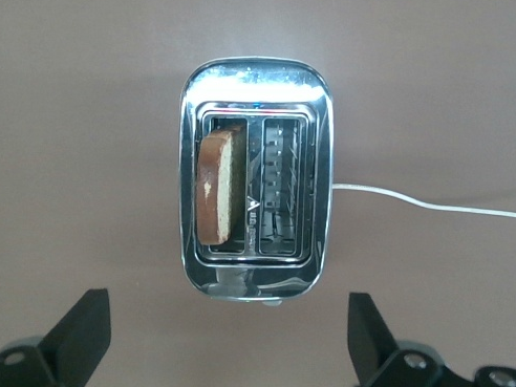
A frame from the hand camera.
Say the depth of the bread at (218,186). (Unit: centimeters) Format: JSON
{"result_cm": 35.7}
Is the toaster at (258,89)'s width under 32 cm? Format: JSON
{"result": true}
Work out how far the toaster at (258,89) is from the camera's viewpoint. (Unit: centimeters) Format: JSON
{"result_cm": 39.2}
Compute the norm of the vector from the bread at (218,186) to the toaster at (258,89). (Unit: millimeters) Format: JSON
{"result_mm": 103}
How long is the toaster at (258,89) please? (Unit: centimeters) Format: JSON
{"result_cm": 24.8}
